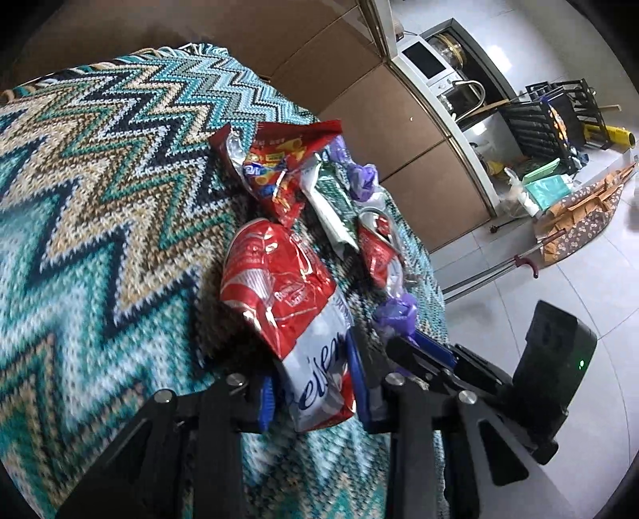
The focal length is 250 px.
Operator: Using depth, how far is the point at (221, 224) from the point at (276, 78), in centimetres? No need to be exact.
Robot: roughly 58 cm
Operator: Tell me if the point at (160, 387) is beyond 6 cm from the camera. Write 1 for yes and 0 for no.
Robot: 1
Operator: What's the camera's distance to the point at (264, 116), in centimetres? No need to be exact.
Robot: Close to 24 cm.
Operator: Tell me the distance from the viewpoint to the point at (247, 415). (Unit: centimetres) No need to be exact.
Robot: About 6 cm from the camera.
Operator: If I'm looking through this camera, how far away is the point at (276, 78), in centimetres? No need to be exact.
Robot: It's about 48 cm away.
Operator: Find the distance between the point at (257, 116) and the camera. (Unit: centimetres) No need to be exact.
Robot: Close to 23 cm.
